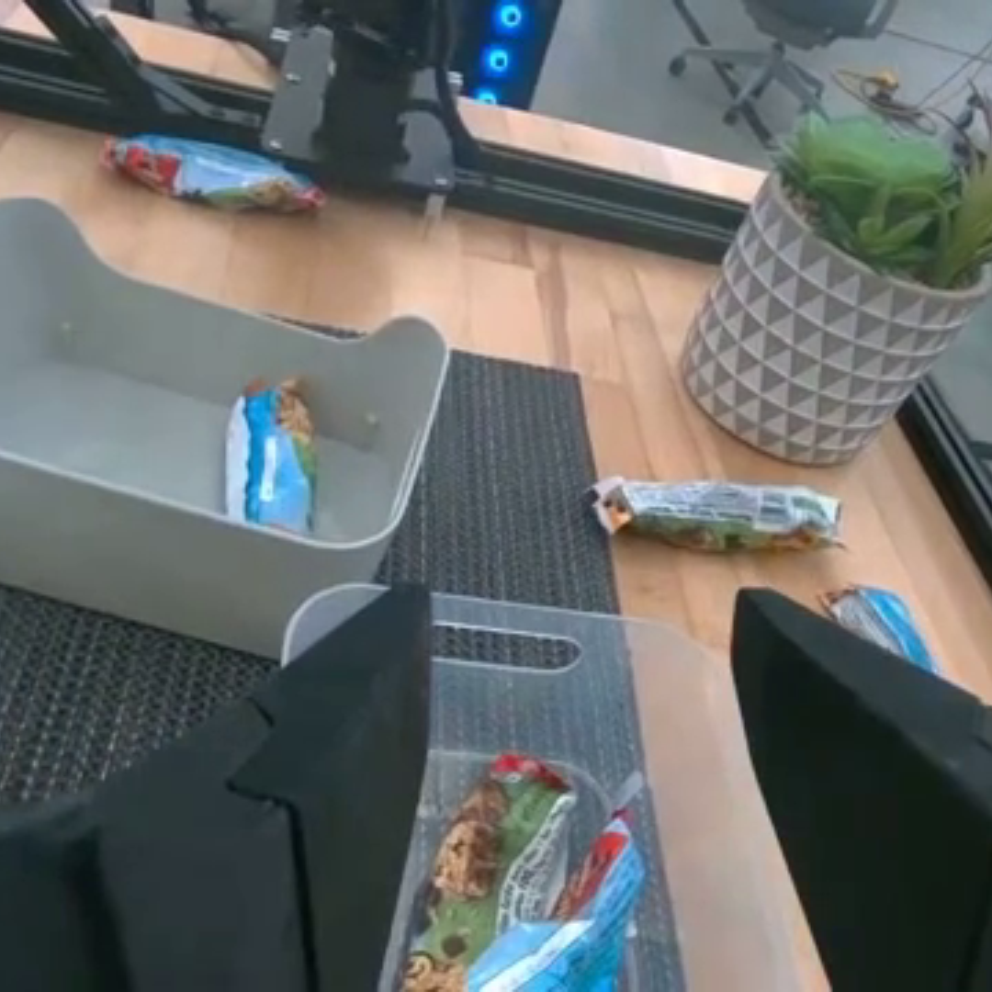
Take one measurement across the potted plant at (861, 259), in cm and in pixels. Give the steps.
Physical size ≈ 12.9 cm
Edge pixels: (775, 168), (943, 346)
Size in pixels = √((943 - 775)² + (346 - 168)²) = 245 px
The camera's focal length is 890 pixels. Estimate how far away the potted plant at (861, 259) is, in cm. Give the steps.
Depth = focal length · physical size / size in pixels = 890 · 12.9 / 245 = 46.9 cm
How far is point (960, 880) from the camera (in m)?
0.062
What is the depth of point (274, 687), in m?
0.077
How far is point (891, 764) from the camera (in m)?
0.070
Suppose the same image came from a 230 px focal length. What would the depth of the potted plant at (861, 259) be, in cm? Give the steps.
Depth = focal length · physical size / size in pixels = 230 · 12.9 / 245 = 12.1 cm
